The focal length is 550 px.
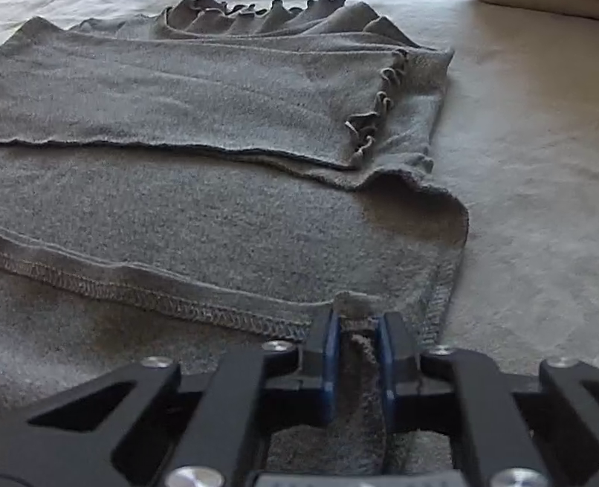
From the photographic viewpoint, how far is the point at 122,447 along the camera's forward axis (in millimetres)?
67

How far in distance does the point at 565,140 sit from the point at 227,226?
0.177m

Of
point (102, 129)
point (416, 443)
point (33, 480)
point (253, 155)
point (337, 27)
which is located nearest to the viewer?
point (33, 480)

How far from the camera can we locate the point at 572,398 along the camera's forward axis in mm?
72

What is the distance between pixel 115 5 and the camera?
491 millimetres

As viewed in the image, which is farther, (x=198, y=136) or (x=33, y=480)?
(x=198, y=136)

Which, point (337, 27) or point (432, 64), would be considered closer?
point (432, 64)

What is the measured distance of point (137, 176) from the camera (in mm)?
267

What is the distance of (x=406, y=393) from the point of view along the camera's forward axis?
0.092 metres

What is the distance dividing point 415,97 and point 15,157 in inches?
9.38

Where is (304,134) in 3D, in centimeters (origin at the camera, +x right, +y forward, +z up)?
(0.2, 27.5, 5.5)

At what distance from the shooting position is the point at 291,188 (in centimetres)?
24.6

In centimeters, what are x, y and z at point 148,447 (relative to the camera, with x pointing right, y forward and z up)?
(-2.2, 7.4, -3.0)

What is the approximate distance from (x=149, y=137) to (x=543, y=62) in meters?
0.252

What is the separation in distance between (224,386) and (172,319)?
11.9cm

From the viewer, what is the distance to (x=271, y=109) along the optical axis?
0.293 meters

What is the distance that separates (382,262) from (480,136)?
108mm

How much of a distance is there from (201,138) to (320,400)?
212 millimetres

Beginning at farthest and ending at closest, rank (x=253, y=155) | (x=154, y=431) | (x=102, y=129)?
(x=102, y=129) > (x=253, y=155) > (x=154, y=431)

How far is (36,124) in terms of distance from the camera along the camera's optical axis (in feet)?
1.051

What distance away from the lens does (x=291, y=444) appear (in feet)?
0.468

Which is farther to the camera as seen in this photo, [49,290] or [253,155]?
[253,155]

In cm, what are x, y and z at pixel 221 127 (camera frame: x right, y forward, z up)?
(-4.2, 28.7, 6.1)
